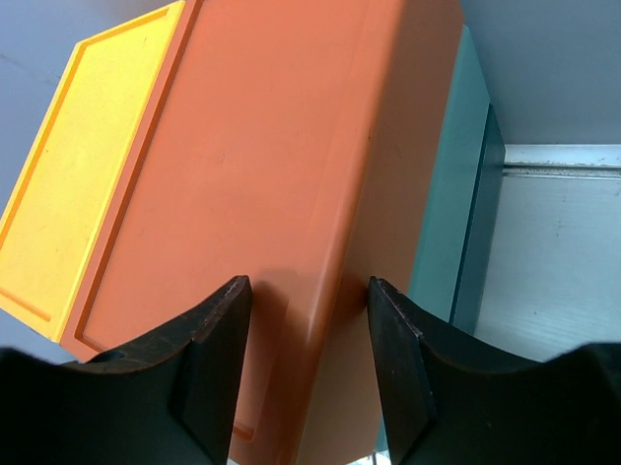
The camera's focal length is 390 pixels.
**Would you say the spot at pixel (109,179) lies more than 0.4 m from where the camera is? True or false?**
False.

**Which one is more distant from the lens: the spot at pixel (122,60) or the spot at pixel (503,215)?**
The spot at pixel (503,215).

**Which of the two, the spot at pixel (104,240) or the spot at pixel (130,93), is further from the camera?**
It's the spot at pixel (130,93).

**Give the depth of the spot at pixel (475,58) relative to the camera. Use m.**
Looks like 0.239 m.

**Estimate, in the real 3D scene, the distance from the spot at pixel (503,215) to the spot at pixel (122,60). Use m.**
Somewhere around 0.333 m.

